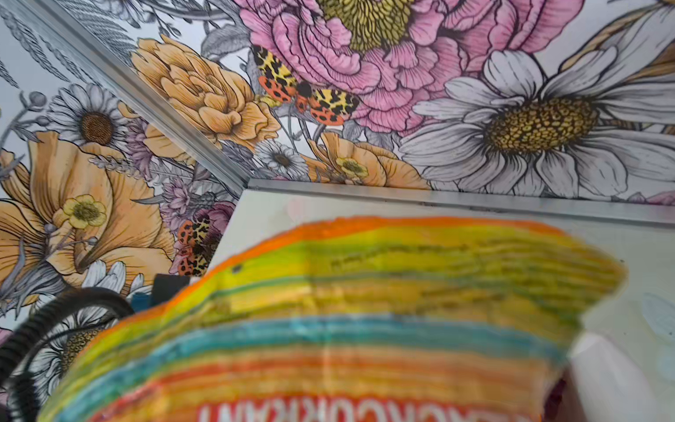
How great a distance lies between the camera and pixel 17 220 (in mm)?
442

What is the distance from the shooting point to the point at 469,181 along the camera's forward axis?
1.574 ft

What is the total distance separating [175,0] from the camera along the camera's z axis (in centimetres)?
37.4

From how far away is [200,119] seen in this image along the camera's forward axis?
0.616 metres

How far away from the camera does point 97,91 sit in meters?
0.520

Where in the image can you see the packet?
[343, 314]

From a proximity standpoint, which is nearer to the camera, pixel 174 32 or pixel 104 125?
pixel 174 32

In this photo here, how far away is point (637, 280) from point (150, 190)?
2.579 ft

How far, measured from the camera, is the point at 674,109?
28.7 cm

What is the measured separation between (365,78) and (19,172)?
54.1 cm

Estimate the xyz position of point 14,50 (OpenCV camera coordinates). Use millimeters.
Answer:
(-482, -224, 432)

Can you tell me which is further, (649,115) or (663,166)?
(663,166)

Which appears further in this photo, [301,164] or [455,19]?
[301,164]

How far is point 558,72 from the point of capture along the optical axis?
29.1 cm

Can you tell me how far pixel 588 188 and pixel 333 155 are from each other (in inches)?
14.58

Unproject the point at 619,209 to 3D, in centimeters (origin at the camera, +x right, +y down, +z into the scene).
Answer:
(36.0, 0.0, 40.2)

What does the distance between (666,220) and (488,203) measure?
0.617 ft

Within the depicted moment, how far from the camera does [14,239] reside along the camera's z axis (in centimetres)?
44.0
